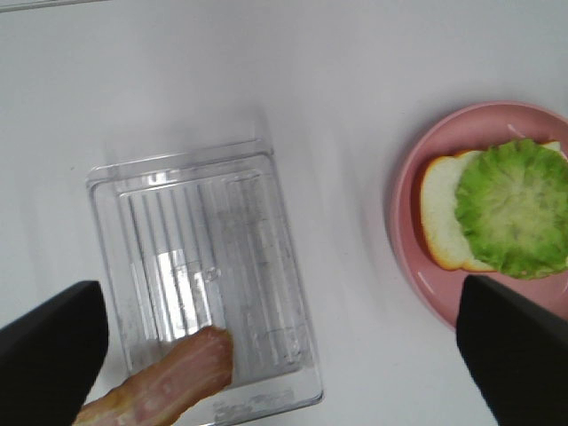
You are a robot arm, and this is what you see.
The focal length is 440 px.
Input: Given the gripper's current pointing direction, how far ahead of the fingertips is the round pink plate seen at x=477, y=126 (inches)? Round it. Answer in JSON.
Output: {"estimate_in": 11}
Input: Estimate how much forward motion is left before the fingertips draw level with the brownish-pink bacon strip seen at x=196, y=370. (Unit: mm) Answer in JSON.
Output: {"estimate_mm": 170}
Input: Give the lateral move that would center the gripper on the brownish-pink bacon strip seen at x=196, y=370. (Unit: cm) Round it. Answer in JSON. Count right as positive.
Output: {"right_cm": -6}
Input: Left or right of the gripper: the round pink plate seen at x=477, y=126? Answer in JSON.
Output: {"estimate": "right"}
